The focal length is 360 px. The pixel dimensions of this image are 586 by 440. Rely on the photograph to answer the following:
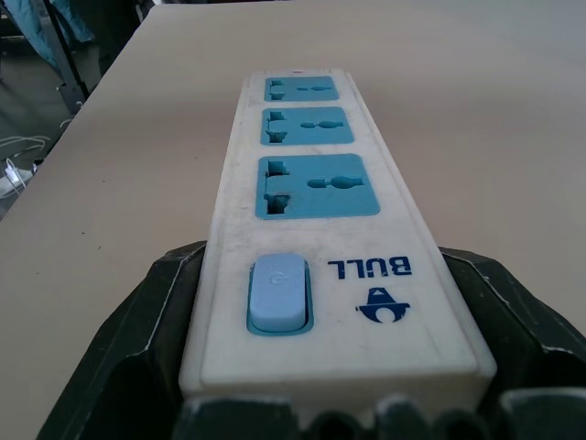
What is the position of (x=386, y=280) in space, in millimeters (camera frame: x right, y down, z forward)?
(20, 12, 73)

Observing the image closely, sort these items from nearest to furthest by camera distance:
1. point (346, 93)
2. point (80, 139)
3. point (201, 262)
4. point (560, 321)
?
point (560, 321) → point (201, 262) → point (346, 93) → point (80, 139)

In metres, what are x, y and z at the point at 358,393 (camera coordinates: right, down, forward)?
(0.012, 0.030, 0.061)

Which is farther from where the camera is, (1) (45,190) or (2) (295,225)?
(1) (45,190)

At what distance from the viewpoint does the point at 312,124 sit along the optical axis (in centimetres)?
13.4

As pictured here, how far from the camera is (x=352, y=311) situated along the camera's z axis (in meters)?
0.068

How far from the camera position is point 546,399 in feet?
0.165

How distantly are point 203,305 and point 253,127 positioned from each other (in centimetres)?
8.0

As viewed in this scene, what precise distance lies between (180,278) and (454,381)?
54 mm

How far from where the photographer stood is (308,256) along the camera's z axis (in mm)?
78

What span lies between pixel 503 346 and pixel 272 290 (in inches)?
1.65

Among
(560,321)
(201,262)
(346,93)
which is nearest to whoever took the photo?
(560,321)

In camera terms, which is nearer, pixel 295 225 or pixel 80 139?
pixel 295 225

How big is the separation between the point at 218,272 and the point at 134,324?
0.019 m

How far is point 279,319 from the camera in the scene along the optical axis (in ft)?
0.212

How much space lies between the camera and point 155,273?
0.074 meters

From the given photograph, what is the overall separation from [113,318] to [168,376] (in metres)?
0.015

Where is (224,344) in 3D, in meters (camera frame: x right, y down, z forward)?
(-0.011, 0.022, 0.064)

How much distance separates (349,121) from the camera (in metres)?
0.134

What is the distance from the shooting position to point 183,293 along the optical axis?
72 millimetres

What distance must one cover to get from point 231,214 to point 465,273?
0.182 feet

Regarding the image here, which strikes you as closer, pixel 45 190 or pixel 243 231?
pixel 243 231

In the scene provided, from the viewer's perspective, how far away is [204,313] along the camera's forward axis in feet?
0.226
